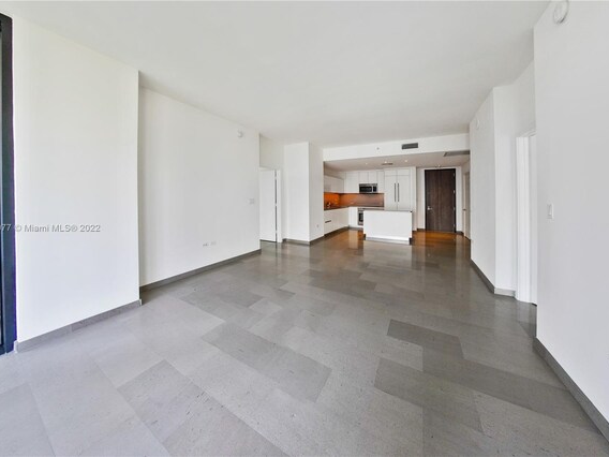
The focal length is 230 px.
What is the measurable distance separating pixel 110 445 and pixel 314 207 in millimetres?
5909

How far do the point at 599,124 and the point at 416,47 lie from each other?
1.72m

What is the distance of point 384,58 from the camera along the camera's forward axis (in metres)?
2.51

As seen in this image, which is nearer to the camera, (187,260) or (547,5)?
(547,5)

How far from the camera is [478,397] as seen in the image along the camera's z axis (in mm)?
1488

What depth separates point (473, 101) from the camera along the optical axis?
11.7 ft

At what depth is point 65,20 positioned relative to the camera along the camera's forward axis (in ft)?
6.68

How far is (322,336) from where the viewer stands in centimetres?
219

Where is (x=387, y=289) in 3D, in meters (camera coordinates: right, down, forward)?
(1.23, 0.90, 3.34)

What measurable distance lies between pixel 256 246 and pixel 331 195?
4.97 metres

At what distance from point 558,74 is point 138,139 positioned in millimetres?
4501

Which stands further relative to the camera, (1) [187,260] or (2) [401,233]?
(2) [401,233]

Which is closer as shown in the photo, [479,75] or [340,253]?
[479,75]

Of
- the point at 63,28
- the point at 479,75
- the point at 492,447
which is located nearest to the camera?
the point at 492,447

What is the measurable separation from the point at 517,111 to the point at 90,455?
4941 mm

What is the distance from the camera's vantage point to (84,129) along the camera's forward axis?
2373 millimetres

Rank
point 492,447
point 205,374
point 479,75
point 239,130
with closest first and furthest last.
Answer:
point 492,447 → point 205,374 → point 479,75 → point 239,130

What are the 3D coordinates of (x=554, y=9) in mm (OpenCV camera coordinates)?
(1874, -1639, 1681)

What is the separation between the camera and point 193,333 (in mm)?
2282

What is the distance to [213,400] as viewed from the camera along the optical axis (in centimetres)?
151

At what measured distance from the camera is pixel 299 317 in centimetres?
256

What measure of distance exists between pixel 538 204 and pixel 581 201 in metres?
0.58

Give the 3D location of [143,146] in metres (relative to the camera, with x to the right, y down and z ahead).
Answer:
(-2.30, -1.17, 3.24)
